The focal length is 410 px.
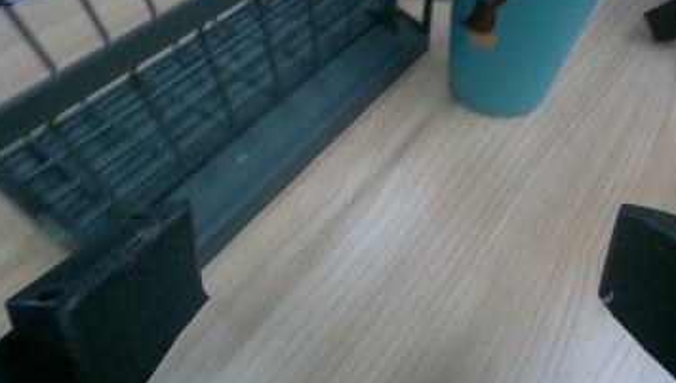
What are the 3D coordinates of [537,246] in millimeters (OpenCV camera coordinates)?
(91, 25, 182)

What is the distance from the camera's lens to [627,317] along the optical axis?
78 mm

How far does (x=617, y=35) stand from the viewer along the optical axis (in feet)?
0.90

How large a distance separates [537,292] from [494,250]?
0.03 m

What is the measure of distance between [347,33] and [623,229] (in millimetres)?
210

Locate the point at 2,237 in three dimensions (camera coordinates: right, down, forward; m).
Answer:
(-0.165, 0.023, 0.211)

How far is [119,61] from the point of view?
0.400 ft

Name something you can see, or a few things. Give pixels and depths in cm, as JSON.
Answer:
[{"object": "basket", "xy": [195, 119], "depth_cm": 21.1}]

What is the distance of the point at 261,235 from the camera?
0.651 ft

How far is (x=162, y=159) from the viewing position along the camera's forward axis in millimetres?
196

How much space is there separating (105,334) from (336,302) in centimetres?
12.1

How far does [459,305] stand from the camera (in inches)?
6.63

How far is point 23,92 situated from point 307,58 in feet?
0.50

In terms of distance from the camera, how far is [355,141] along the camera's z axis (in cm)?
23.1

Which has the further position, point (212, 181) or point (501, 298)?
point (212, 181)

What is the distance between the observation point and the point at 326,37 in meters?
0.25

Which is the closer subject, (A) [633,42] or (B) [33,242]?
(B) [33,242]

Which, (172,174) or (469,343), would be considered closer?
(469,343)
